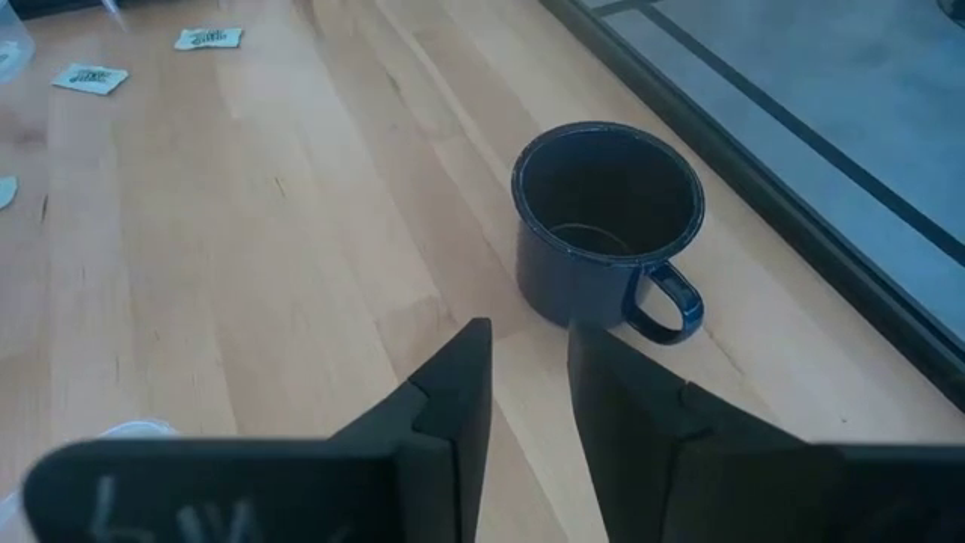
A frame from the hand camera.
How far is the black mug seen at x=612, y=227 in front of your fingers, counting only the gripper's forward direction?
230 mm
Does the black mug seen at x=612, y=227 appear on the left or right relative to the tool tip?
right
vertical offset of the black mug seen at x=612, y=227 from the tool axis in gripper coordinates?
down by 34 mm
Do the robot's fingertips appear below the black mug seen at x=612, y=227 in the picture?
yes
